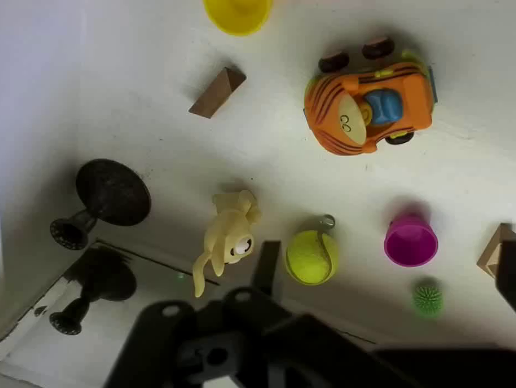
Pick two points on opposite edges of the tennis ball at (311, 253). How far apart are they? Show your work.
Physical size: about 6.4 cm
Endpoints: (311, 229), (311, 285)
Apparent size = 285 - 229 = 56 px
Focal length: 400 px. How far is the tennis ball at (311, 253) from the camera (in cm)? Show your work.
Depth = focal length * physical size / apparent size = 400 * 6.4 / 56 = 45.7 cm
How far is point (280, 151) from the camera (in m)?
0.45
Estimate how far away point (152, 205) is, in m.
0.52
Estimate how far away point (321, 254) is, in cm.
45.4
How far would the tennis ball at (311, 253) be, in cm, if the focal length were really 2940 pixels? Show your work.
Depth = focal length * physical size / apparent size = 2940 * 6.4 / 56 = 336.0 cm
